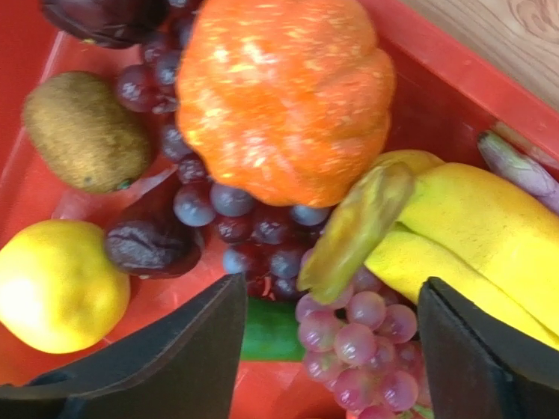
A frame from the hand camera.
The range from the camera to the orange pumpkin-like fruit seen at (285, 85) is 15.2 cm.
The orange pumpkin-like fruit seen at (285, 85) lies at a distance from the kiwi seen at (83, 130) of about 14.4 cm.
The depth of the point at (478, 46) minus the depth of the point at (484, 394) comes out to 15.7 cm.
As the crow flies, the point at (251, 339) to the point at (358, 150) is 11.6 cm.
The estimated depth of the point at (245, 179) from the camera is 17.8 cm.
